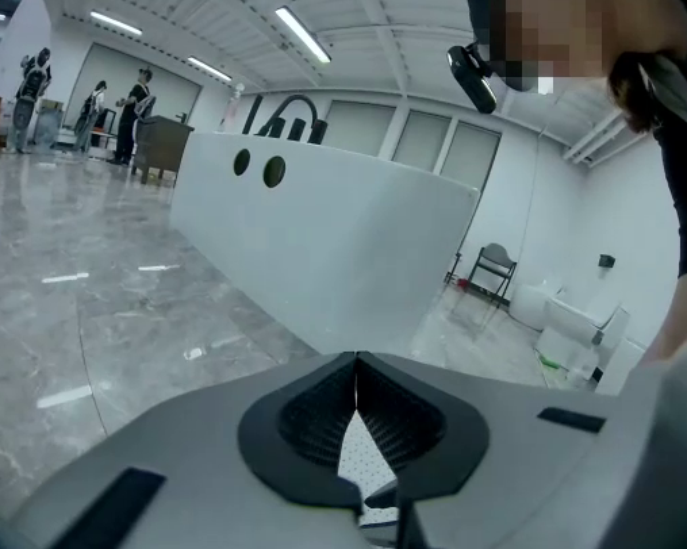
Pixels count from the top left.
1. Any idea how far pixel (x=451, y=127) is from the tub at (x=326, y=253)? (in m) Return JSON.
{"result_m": 3.67}
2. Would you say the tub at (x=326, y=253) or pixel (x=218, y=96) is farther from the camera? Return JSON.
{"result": "pixel (x=218, y=96)"}
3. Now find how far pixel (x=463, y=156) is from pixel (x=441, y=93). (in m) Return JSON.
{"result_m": 1.14}
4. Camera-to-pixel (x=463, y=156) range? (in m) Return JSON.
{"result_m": 2.69}
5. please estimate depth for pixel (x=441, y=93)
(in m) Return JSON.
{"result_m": 2.39}
